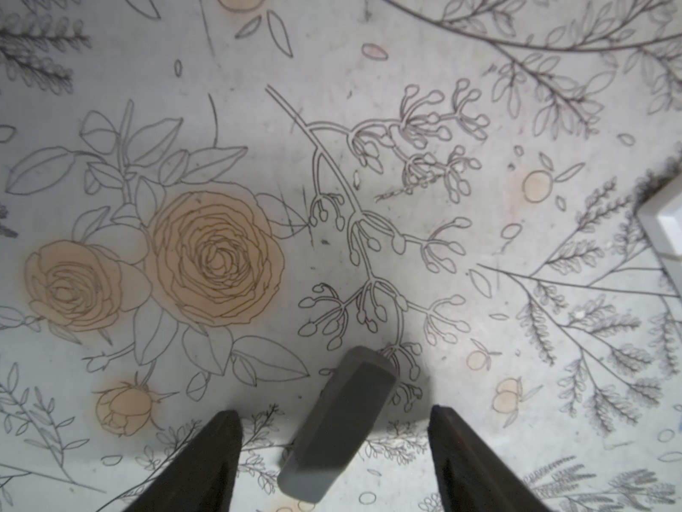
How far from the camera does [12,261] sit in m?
0.072

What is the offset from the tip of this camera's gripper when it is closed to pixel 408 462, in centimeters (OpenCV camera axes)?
(2.8, 1.7, 0.7)

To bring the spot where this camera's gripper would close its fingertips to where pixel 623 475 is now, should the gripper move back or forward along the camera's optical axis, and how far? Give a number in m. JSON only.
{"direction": "forward", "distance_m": 0.020}

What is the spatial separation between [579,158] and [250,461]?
5.19 inches

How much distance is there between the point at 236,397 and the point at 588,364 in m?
0.116

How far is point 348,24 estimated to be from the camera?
0.225 ft

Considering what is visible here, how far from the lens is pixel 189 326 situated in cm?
8.1

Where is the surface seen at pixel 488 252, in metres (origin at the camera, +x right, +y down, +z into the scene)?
(0.043, -0.001, 0.086)

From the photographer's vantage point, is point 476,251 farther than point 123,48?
Yes

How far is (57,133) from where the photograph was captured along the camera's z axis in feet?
0.220

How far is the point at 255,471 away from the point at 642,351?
0.135 metres

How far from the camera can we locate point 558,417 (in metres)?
0.104

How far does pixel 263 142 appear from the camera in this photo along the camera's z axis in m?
0.073

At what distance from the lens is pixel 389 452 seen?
3.94 inches

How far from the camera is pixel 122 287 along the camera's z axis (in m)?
0.077

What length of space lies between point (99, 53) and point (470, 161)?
0.311 feet

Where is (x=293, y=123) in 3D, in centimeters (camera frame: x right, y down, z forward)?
(-1.2, -3.2, 7.3)

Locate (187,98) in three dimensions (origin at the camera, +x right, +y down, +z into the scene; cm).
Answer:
(-3.8, -3.6, 6.9)

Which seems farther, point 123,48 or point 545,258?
point 545,258

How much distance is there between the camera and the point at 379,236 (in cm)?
8.2

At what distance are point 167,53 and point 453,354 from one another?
0.110 m

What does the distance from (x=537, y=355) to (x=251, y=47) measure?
0.389 ft

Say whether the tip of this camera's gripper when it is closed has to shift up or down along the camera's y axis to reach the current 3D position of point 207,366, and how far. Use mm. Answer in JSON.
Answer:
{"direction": "up", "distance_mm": 19}

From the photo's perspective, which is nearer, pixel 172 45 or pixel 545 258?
pixel 172 45

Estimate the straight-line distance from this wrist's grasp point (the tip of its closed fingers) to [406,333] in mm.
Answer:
38
